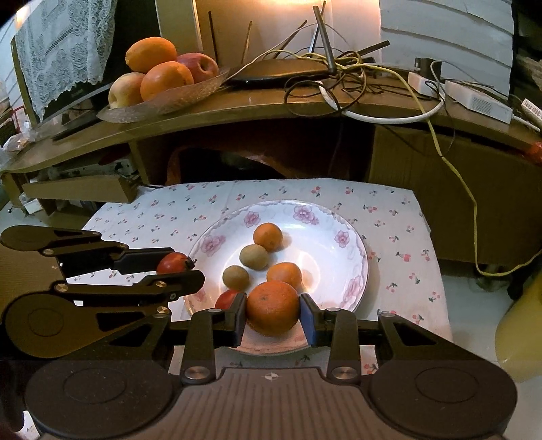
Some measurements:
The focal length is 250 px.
Range to point column 204, row 316?
Answer: 0.090 metres.
distance from point column 343, row 421 to point column 221, row 93?
Answer: 0.459 metres.
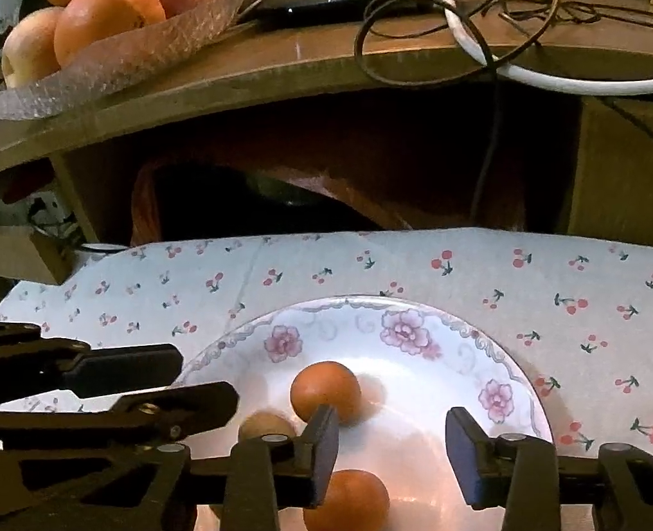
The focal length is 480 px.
Range to point column 342, row 264?
Answer: 0.298 metres.
distance from point column 449, row 352 to point column 607, row 44?
Answer: 0.184 metres.
